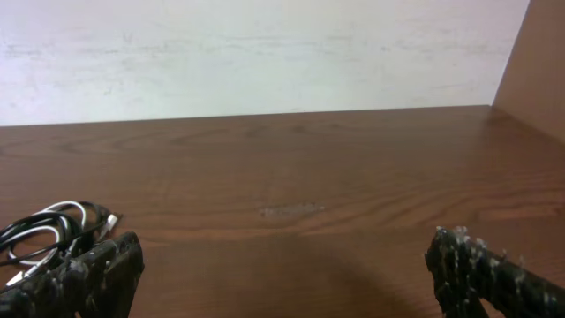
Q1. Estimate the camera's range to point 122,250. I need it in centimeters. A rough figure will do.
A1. The camera is 8 centimeters from point 122,250.

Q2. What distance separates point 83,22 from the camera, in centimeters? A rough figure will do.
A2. Approximately 50 centimeters.

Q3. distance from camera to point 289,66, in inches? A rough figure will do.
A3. Looks like 22 inches.

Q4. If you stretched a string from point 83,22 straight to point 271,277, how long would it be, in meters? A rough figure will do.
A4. Roughly 0.54 meters in a straight line.

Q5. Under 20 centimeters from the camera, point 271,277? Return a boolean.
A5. false

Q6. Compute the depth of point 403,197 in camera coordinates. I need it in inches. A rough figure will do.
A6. Maybe 15 inches.

